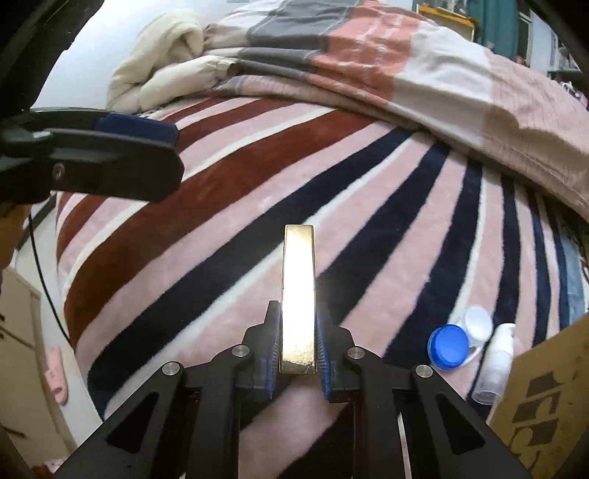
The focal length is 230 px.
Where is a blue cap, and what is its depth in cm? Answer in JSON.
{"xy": [448, 341], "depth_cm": 11.1}
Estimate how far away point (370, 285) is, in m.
0.150
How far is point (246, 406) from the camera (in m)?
0.105
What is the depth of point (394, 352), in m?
0.122
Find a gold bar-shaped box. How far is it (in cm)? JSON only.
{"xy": [297, 351], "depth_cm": 10.3}
